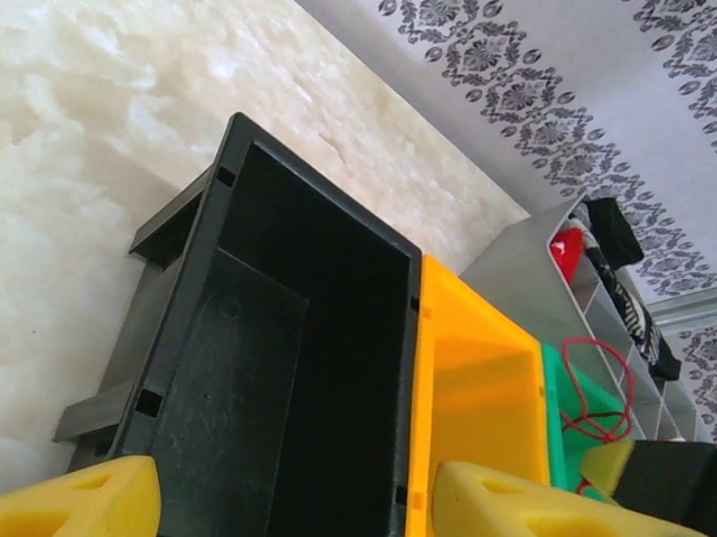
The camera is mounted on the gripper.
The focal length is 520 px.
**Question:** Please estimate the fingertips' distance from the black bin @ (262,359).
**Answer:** ~18.2 cm

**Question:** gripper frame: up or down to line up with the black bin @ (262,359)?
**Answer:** down

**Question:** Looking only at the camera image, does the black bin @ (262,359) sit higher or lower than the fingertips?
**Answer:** higher

